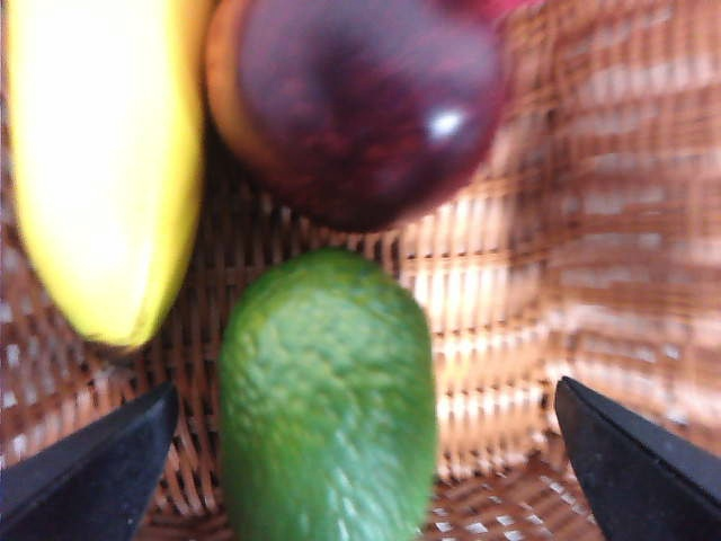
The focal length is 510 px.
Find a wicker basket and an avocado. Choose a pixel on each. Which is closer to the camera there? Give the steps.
Wicker basket: pixel (585, 225), depth: about 15.0 cm
Avocado: pixel (326, 406), depth: about 10.2 cm
Compare the depths: 10.2 < 15.0
Closer to the camera: avocado
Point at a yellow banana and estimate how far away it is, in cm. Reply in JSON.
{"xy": [107, 169], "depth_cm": 10.6}
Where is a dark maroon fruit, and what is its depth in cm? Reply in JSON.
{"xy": [361, 100], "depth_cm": 9.1}
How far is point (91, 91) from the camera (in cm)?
10.2
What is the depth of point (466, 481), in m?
0.172
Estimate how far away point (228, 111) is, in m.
0.107
